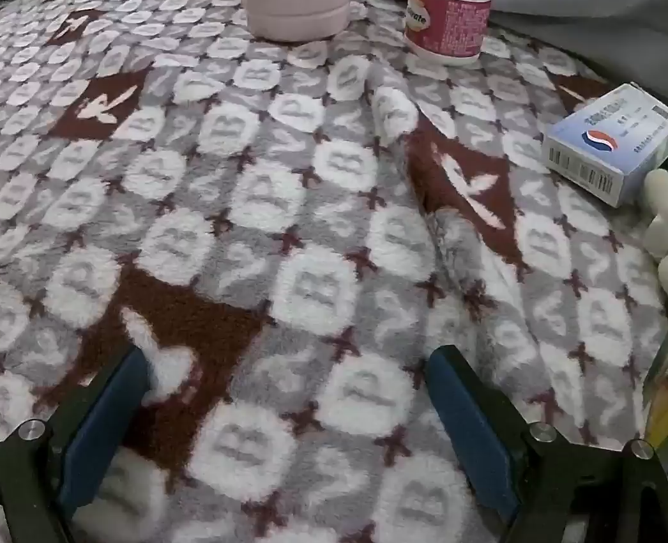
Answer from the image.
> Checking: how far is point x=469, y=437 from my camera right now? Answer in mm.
~81 mm
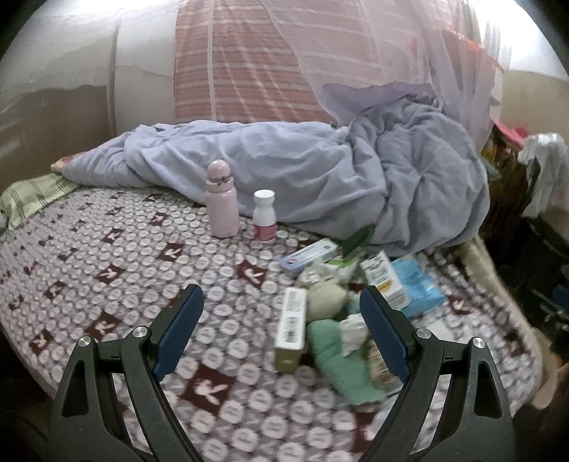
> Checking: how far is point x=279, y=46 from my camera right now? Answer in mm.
~1069 mm
